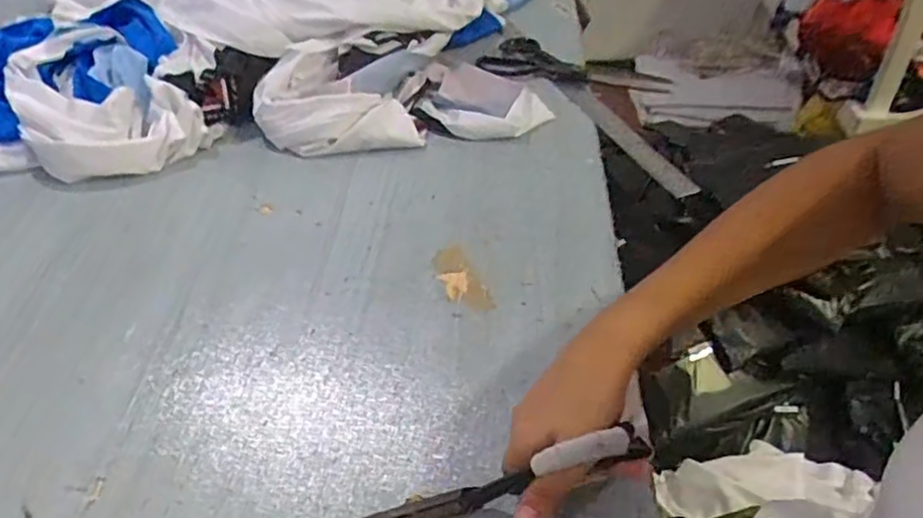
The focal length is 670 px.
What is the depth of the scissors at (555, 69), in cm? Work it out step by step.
Opposite edges: (475, 60), (673, 82)
Actual size across the line of sight ≈ 24.6 cm
Apparent size = √((673 - 475)² + (82 - 60)²) = 199 px
Depth = focal length · actual size / apparent size = 670 · 24.6 / 199 = 82.8 cm
